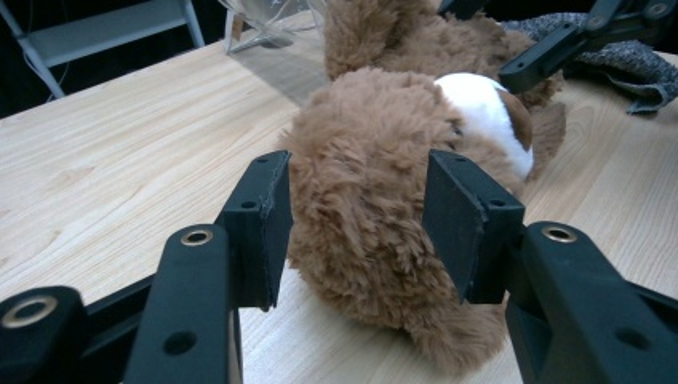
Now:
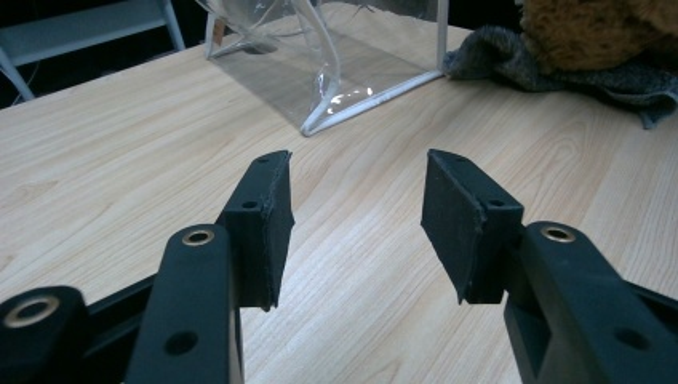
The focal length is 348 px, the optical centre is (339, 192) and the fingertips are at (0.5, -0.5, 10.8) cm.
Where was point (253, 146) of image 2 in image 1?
[270, 134]
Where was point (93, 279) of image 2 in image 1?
[129, 250]
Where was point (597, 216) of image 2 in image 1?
[598, 196]
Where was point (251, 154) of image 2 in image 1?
[268, 141]
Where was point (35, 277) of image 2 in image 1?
[80, 248]
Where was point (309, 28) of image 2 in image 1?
[321, 23]
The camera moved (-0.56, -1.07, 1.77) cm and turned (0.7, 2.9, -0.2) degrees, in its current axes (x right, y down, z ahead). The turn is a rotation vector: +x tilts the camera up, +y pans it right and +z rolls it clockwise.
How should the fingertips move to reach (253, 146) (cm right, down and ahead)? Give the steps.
Same point in image 1: (270, 134)
Lens distortion: small
With the camera's turn undone = (270, 134) rotated by (-0.7, -2.9, 0.2) degrees = (252, 137)
Shift in y = 137 − 146 = -9 px, too small to triangulate
Depth by eye ≈ 31.6 cm
Right of the camera = (x − centre x) × depth ÷ focal length = (253 − 339) × 31.6 ÷ 348 = -7.8 cm
Down from the camera = (y − centre y) × depth ÷ focal length = (146 − 192) × 31.6 ÷ 348 = -4.2 cm
From the fingertips = (right, down, depth) − fingertips = (-7.8, -4.2, 31.6) − (0.5, -0.5, 10.8) = (-8.3, -3.7, 20.8) cm
Would closing now pinch that exact spot? no
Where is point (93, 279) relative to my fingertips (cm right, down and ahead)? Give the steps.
Same point in image 1: (129, 250)
Lens distortion: small
With the camera's turn undone = (129, 250) rotated by (-0.7, -2.9, 0.2) degrees = (103, 256)
Shift in y = 256 − 279 = -23 px
Pixels from centre = 256 − 192 = 64 px
Depth = (focal length × move down − pixels from centre × move ahead) ÷ shift = (348 × (-1.07) − 64 × 1.77) ÷ (-23) = (-372.36 − 113.28) ÷ (-23) = -485.64 ÷ (-23) = 21.1 cm
Right of the camera ≈ -15.1 cm
Down from the camera ≈ 5.3 cm
From the fingertips = (right, down, depth) − fingertips = (-15.1, 5.3, 21.1) − (0.5, -0.5, 10.8) = (-15.6, 5.8, 10.3) cm
Would closing now pinch that exact spot? no
